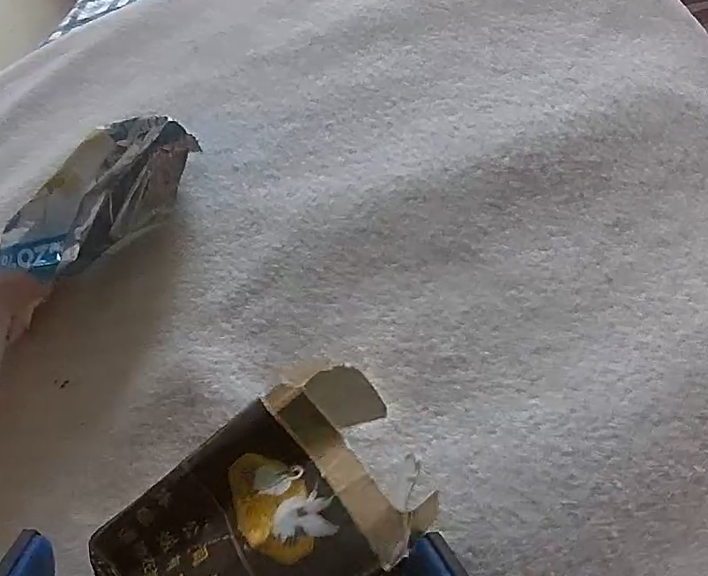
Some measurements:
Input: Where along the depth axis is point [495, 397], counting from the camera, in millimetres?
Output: About 138 millimetres.
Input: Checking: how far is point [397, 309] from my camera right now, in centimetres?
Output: About 15.7 centimetres.
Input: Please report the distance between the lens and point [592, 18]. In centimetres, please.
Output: About 20.3 centimetres.
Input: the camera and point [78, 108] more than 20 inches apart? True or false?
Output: False.
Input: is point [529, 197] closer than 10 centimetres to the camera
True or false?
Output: False.
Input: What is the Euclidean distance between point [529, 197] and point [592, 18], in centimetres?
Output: About 11.3 centimetres.
